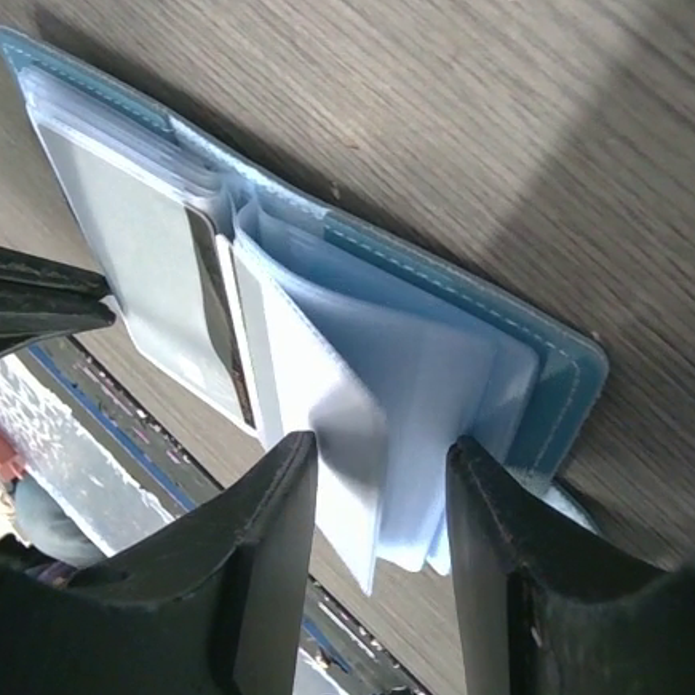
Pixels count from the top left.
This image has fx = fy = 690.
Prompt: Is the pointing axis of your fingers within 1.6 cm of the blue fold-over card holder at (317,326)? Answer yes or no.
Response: No

